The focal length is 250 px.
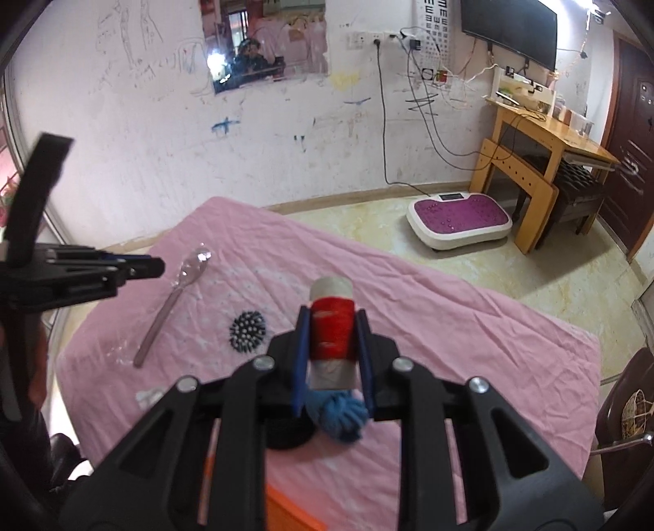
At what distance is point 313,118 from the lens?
1.159 m

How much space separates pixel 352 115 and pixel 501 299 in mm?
1249

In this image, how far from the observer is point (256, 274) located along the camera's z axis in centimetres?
25.3

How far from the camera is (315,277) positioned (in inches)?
9.66

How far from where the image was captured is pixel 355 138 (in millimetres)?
1270

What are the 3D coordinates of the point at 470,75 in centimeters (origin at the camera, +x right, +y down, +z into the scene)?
(80.8, -106.3, 101.3)

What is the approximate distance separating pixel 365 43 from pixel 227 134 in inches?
33.33

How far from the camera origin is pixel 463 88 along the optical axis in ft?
3.530

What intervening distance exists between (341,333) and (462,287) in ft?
0.564

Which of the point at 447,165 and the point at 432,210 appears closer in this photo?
the point at 432,210

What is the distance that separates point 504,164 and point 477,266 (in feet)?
2.293

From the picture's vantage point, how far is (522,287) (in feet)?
3.456

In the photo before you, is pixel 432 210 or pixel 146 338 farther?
pixel 432 210

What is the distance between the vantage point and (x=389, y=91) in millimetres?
1091

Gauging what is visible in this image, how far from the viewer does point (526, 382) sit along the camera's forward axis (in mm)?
148

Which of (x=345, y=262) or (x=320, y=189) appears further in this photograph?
(x=320, y=189)

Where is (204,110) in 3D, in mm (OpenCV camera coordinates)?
(-642, -742, 992)

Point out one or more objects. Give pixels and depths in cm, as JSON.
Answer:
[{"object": "purple scale", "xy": [460, 217], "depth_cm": 127.7}, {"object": "blue yarn ball", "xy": [341, 417], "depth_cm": 13.3}, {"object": "black spiky ball", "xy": [247, 330], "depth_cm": 20.9}, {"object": "white crumpled scrap", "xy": [149, 398], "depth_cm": 15.4}]
